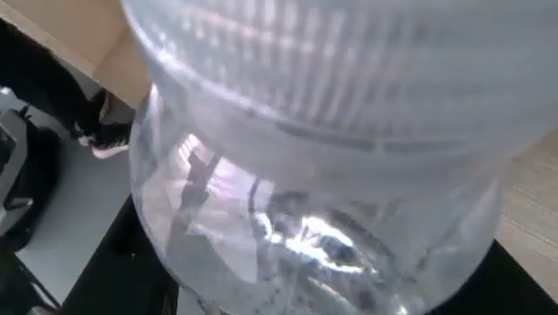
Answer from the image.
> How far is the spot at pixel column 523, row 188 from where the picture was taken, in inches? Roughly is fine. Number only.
16
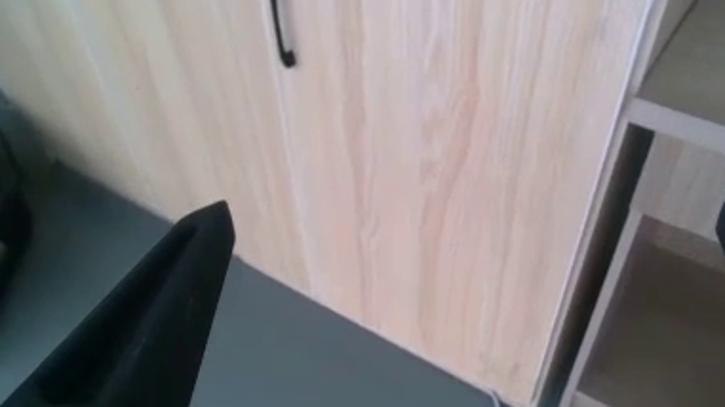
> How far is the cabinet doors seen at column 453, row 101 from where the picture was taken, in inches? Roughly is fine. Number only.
27
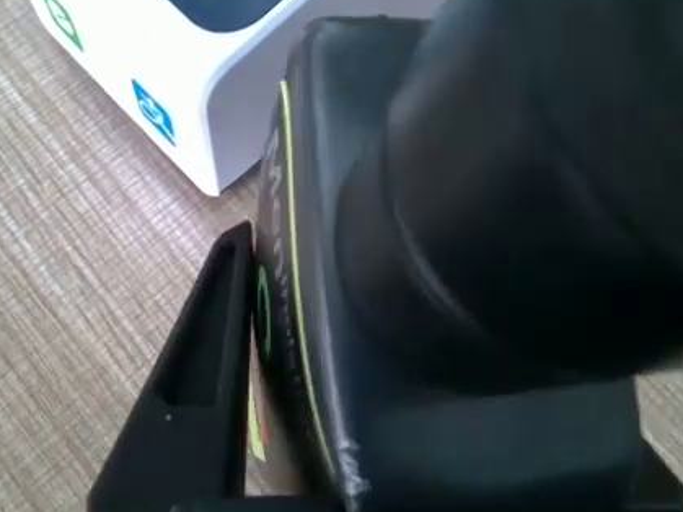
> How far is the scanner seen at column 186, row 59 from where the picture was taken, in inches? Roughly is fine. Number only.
5
